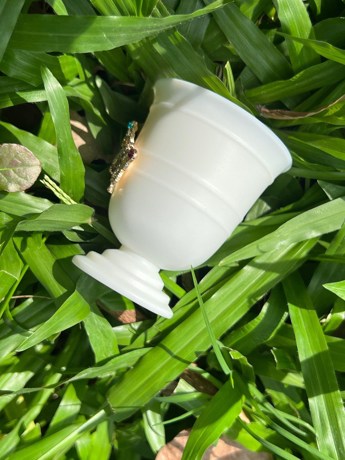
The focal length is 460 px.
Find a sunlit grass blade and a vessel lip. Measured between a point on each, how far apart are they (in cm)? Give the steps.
Sunlit grass blade: pixel (209, 329), depth: about 16.5 cm
Vessel lip: pixel (243, 114), depth: about 15.6 cm
Gap in the image plane: about 7.7 cm
Depth gap = 16.5 - 15.6 = 0.9 cm
Total distance = sqrt(gap in the image plane^2 + depth gap^2) = sqrt(7.7^2 + 0.9^2) = 7.8 cm
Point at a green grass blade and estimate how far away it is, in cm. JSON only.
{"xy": [197, 331], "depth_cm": 18.2}
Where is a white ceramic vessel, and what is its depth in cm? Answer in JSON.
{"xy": [183, 189], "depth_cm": 15.4}
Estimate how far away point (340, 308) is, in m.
0.19
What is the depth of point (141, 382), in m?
0.18
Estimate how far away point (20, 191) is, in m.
0.17
